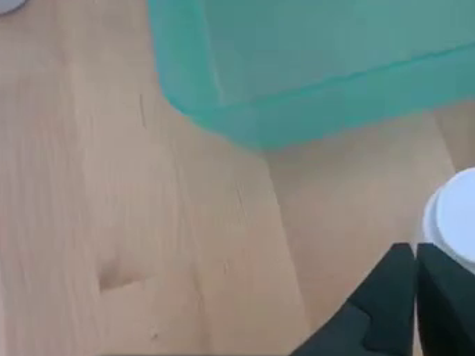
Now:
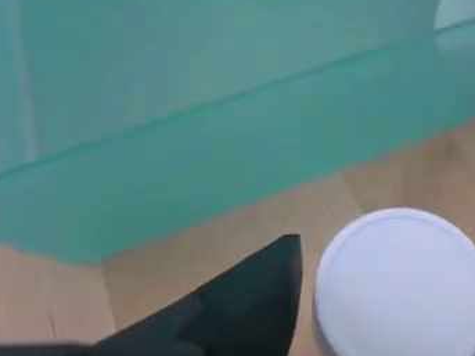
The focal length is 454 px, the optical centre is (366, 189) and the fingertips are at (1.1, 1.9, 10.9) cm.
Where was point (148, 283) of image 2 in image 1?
[298, 178]
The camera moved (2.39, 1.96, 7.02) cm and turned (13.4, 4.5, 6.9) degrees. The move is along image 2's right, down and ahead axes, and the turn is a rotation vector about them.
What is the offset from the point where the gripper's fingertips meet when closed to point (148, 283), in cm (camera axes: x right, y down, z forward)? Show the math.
In image 1: (298, 178)
Lens distortion: small
Without the rotation = (298, 178) rotated by (-13.4, -4.5, -6.9) degrees = (265, 297)
Disparity in x = 265 - 148 = 117 px
Pixels from centre = 265 - 366 = -101 px
Depth = (focal length * move right - pixels from centre * move ahead) / disparity = (454 * 2.39 - (-101) * 7.02) / 117 = (1085.06 - (-709.02)) / 117 = 1794.08 / 117 = 15.3 cm
Right of the camera = (x - centre x) * depth / focal length = (148 - 366) * 15.3 / 454 = -7.3 cm
Down from the camera = (y - centre y) * depth / focal length = (283 - 189) * 15.3 / 454 = 3.2 cm
From the fingertips = (right, down, depth) - fingertips = (-7.3, 3.2, 15.3) - (1.1, 1.9, 10.9) = (-8.4, 1.3, 4.4) cm
Between the fingers? no
